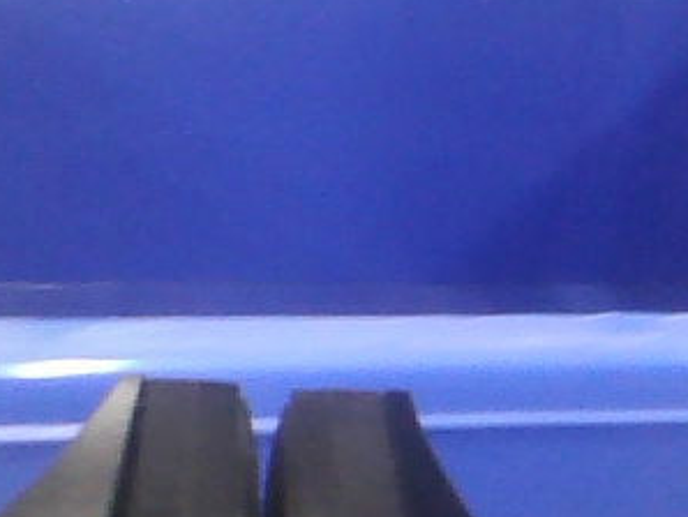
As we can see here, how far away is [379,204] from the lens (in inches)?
21.78

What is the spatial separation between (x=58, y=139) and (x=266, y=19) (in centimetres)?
11.0

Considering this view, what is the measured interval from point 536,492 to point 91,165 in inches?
12.91

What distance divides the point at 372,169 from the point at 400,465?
0.45 meters

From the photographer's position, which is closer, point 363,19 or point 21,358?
point 21,358

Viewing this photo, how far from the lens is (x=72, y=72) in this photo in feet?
1.65

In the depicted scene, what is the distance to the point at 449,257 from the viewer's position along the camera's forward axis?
570mm

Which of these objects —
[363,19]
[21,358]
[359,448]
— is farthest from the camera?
[363,19]

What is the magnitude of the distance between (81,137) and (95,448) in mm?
434

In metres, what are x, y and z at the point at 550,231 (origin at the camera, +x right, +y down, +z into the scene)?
(0.101, -0.013, 0.573)

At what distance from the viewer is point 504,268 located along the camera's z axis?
57.9 cm

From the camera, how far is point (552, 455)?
9.61 inches

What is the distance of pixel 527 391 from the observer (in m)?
0.23

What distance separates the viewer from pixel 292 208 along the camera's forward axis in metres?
0.55

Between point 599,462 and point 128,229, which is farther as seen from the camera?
point 128,229

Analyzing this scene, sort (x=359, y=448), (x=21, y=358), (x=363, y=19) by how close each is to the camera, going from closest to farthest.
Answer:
(x=359, y=448)
(x=21, y=358)
(x=363, y=19)

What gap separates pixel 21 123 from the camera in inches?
20.00

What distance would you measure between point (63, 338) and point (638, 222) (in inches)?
16.24

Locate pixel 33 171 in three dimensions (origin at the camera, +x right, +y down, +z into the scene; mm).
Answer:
(-144, -40, 516)

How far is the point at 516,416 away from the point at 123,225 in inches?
13.24

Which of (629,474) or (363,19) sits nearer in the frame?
(629,474)

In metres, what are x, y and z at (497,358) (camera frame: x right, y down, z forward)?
(0.029, 0.019, 0.224)

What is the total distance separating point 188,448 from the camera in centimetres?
10.2
